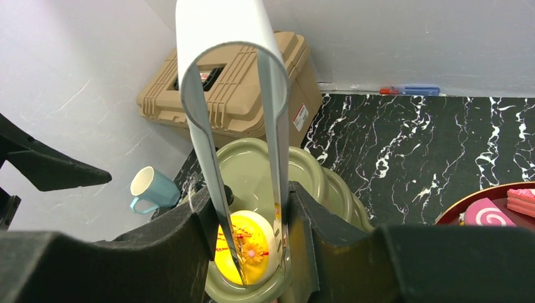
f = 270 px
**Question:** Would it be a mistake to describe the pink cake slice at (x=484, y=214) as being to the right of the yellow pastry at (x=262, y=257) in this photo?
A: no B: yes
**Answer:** A

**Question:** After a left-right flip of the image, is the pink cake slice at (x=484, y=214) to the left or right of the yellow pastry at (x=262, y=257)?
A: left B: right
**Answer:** A

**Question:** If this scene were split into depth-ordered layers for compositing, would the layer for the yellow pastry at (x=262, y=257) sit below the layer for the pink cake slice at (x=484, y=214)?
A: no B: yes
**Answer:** A

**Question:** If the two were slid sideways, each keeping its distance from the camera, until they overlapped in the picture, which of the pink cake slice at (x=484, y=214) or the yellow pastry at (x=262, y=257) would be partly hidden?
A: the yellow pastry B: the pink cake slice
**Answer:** B

